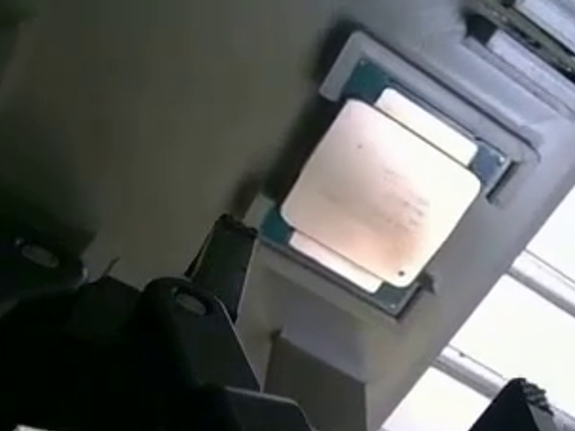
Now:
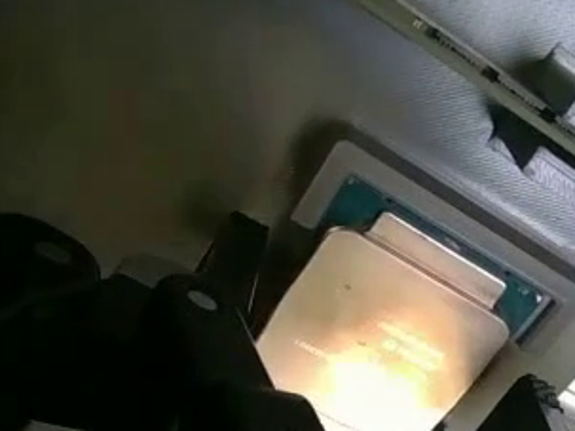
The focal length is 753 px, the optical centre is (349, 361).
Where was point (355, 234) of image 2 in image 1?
[366, 105]
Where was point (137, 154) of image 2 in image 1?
[202, 49]
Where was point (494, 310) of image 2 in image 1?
[469, 167]
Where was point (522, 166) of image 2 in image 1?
[487, 50]
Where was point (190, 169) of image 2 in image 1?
[241, 61]
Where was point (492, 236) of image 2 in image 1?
[467, 109]
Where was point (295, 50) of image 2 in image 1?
out of view
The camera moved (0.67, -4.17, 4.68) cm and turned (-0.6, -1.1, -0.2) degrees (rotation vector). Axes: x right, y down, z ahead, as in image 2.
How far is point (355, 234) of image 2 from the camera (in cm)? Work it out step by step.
In image 1: (366, 105)
Lens distortion: small
Without the rotation = (366, 105) rotated by (0.6, 1.1, 0.2) degrees = (381, 96)
Shift in y = 96 - 234 = -138 px
Pixels from centre = 96 - 361 = -265 px
Depth = (focal length × move down - pixels from centre × move ahead) / shift = (753 × (-4.17) - (-265) × 4.68) / (-138) = (-3140.01 - (-1240.2)) / (-138) = -1899.81 / (-138) = 13.8 cm
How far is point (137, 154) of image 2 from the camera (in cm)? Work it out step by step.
In image 1: (202, 49)
Lens distortion: small
Without the rotation = (202, 49) rotated by (0.6, 1.1, 0.2) degrees = (217, 40)
Shift in y = 40 - 154 = -114 px
Pixels from centre = 40 - 361 = -321 px
Depth = (focal length × move down - pixels from centre × move ahead) / shift = (753 × (-4.17) - (-321) × 4.68) / (-114) = (-3140.01 - (-1502.28)) / (-114) = -1637.73 / (-114) = 14.4 cm
